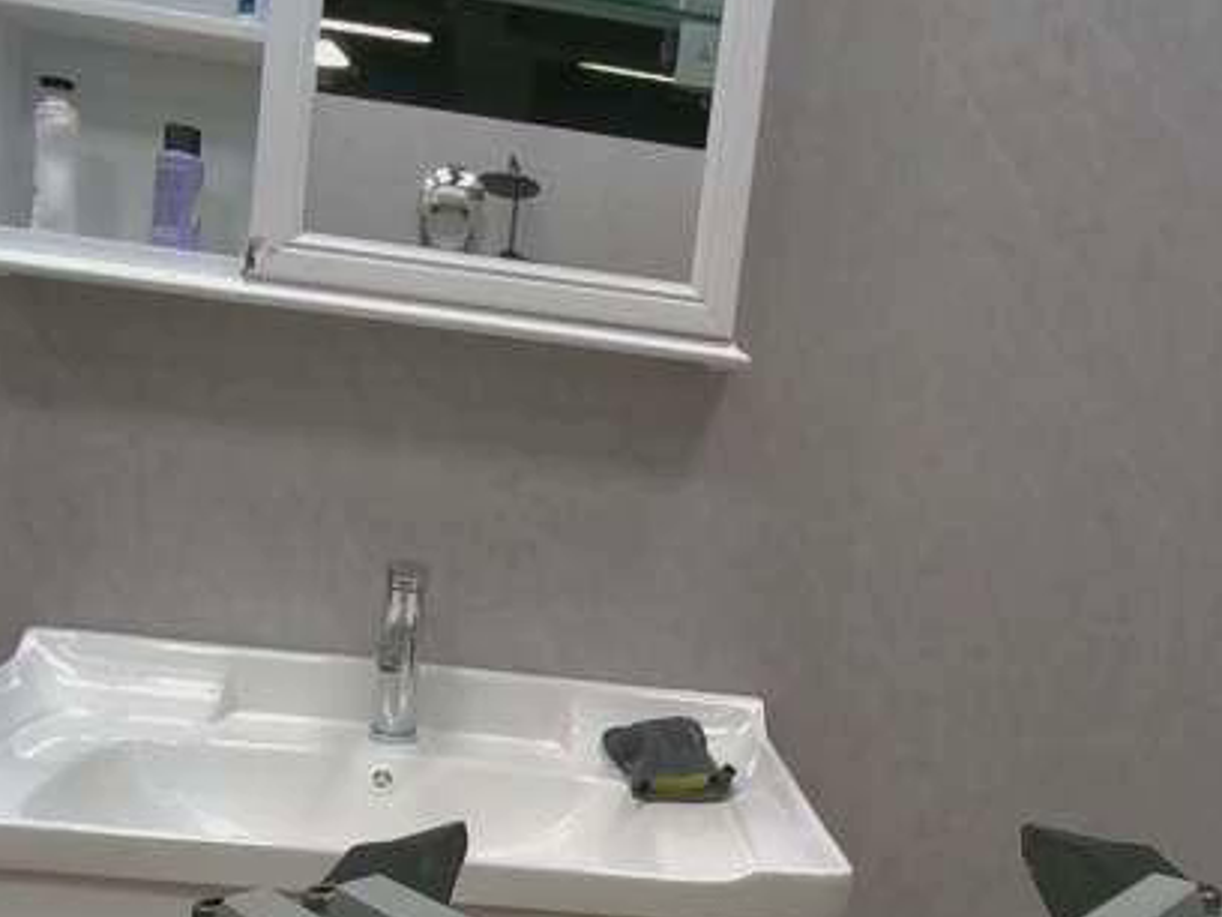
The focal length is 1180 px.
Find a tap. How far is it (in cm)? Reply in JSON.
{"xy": [393, 726], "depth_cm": 117.5}
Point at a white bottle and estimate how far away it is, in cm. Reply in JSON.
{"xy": [55, 118], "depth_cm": 105.7}
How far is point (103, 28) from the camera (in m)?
1.068
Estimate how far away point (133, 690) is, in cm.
116.6
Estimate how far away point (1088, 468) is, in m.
1.274
